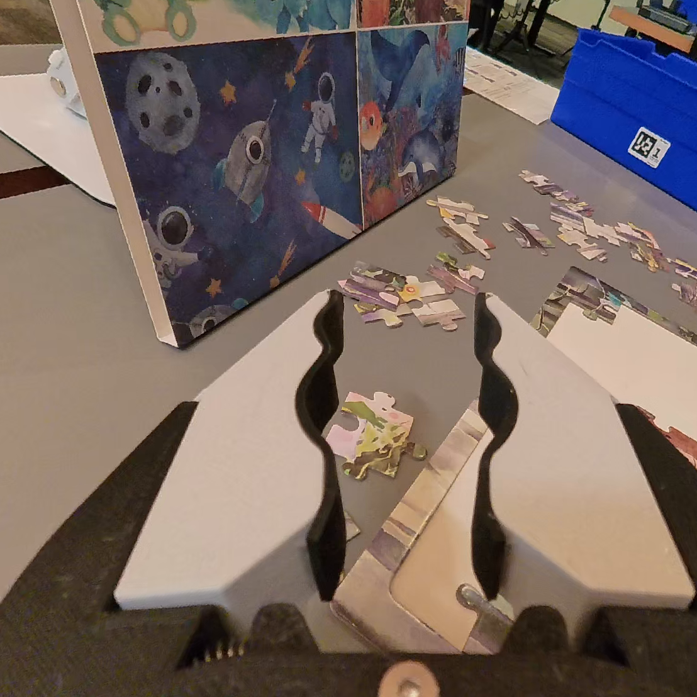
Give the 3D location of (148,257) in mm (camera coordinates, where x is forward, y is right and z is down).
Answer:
(203, -73, -34)

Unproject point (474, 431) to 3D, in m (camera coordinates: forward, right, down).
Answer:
(0.229, 0.059, 0.039)

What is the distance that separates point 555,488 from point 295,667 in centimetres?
4.3

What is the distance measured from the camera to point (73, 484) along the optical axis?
181 mm

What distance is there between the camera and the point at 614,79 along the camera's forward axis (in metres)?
0.537

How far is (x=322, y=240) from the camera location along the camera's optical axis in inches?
11.49

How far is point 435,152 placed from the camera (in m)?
0.384

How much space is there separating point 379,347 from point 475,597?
124 mm

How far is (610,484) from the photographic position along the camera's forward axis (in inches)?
2.87

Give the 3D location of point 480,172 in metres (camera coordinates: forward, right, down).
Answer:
(0.447, 0.122, -0.159)

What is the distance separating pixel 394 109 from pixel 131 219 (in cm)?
19.3

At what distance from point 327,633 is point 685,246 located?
0.467 meters

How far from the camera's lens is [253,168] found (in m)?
0.232

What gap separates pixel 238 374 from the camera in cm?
10.5

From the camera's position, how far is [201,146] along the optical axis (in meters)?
0.206

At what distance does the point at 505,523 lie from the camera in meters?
0.069
